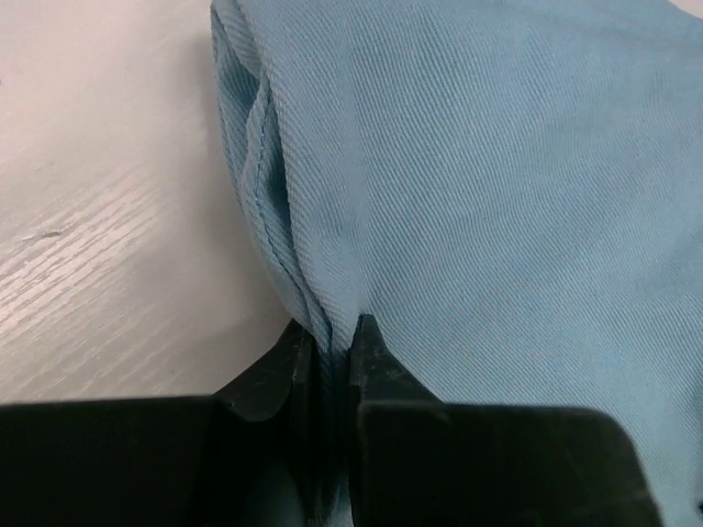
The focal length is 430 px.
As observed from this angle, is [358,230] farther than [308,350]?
Yes

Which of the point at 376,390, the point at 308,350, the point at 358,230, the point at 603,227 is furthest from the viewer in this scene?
the point at 603,227

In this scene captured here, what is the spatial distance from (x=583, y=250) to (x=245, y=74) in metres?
0.140

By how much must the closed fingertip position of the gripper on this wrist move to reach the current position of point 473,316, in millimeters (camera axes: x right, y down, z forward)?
(49, 1, 5)

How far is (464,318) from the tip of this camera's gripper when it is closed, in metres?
0.045

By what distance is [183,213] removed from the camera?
12.3cm

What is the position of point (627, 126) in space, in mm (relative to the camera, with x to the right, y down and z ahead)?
(113, -59, 175)

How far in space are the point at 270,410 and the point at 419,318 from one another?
87 millimetres

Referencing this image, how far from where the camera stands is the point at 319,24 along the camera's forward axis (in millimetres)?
122

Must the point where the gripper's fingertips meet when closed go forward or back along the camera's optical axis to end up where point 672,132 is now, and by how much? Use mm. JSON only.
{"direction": "forward", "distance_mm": 33}

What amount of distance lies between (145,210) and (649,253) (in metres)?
0.195

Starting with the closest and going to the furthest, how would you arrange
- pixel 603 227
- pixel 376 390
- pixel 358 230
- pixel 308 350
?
1. pixel 376 390
2. pixel 308 350
3. pixel 358 230
4. pixel 603 227

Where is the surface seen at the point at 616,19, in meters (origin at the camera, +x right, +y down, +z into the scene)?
(0.105, -0.100, 0.170)

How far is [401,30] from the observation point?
0.437 ft

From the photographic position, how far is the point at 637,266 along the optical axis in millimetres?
179

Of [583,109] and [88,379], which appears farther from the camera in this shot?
[583,109]

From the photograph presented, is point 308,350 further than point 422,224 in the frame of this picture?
No

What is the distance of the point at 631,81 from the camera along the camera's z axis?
0.571 ft

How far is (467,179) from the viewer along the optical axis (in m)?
0.148

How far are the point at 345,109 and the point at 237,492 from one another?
10.9 centimetres

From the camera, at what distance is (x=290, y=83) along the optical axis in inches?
4.51

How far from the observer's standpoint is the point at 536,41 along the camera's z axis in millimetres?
152

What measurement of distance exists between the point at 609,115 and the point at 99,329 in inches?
7.83

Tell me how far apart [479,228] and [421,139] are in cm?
3.8

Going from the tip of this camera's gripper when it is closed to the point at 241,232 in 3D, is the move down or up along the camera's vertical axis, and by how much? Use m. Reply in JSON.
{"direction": "up", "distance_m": 0.028}

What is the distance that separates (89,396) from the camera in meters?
0.123

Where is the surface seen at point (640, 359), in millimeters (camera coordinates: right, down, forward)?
(120, 38, 178)
